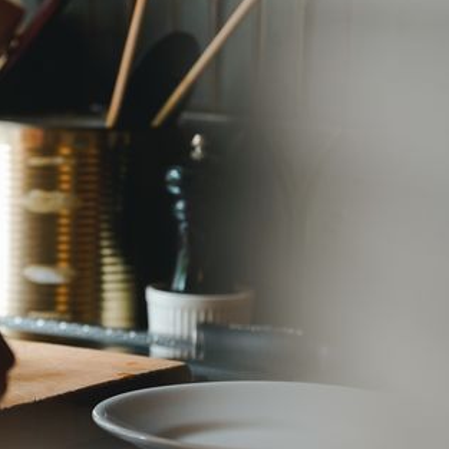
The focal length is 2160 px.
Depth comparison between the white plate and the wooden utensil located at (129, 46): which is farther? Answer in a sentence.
The wooden utensil, it's more distant.
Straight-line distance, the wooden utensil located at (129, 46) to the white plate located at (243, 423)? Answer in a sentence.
My estimate is 0.49 m.
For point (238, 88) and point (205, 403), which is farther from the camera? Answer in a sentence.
That would be point (238, 88).
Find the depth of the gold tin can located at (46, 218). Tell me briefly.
1.91 m.
